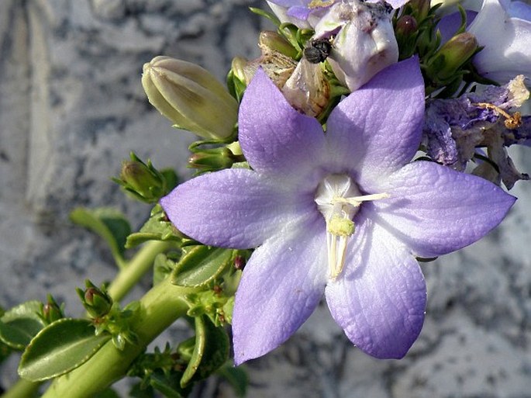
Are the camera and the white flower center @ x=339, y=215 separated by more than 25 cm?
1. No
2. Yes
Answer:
1.
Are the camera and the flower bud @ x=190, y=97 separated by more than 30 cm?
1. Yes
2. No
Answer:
2.
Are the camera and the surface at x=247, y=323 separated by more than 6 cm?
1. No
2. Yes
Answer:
2.
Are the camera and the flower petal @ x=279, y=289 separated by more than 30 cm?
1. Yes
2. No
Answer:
2.
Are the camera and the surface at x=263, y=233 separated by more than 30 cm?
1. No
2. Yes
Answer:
1.
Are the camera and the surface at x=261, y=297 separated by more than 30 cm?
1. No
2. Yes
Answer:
1.
